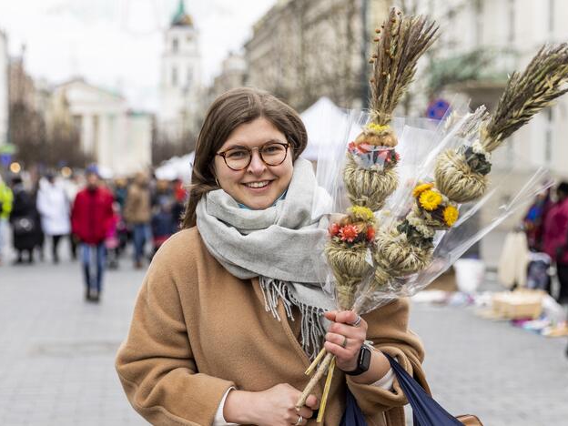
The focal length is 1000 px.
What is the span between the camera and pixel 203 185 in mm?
2821

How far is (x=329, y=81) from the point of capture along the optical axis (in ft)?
93.3

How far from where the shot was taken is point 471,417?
2752 mm

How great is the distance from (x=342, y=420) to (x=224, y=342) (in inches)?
15.5

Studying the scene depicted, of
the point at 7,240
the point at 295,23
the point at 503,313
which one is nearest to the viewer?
the point at 503,313

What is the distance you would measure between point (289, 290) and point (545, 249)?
1139cm

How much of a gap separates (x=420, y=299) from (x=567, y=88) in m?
12.1

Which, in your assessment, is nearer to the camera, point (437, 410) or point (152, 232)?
point (437, 410)

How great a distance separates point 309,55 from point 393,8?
117 feet

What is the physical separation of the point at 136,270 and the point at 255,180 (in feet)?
55.9

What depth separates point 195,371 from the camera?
2.72 meters

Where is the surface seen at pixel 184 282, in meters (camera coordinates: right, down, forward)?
(-0.27, 0.19, 2.67)

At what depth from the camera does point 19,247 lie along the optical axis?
821 inches

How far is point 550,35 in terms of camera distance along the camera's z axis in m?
28.8

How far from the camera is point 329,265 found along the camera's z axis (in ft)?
8.30

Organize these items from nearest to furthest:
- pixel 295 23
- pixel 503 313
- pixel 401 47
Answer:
1. pixel 401 47
2. pixel 503 313
3. pixel 295 23

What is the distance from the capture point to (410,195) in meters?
2.57

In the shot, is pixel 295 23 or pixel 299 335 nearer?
pixel 299 335

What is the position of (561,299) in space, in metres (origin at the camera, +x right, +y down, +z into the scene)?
(3.79, 1.19, 13.80)

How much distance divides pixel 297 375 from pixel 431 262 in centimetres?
46

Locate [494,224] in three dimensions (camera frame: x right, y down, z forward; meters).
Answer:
(0.57, 0.03, 2.71)

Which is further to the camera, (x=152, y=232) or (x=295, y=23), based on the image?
(x=295, y=23)

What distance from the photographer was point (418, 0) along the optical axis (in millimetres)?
24184
